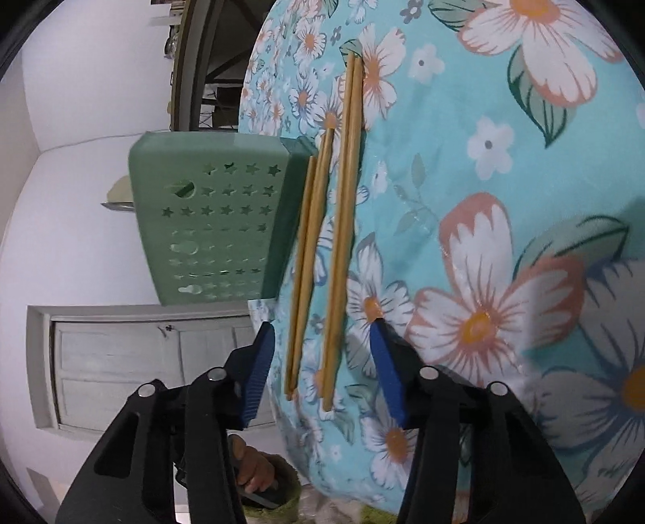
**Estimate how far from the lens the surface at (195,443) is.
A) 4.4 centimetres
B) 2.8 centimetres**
A

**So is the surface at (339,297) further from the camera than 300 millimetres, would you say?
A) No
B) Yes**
A

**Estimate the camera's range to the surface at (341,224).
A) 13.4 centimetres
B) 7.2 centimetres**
A

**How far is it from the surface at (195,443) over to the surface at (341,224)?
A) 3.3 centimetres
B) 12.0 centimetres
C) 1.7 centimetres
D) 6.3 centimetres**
B

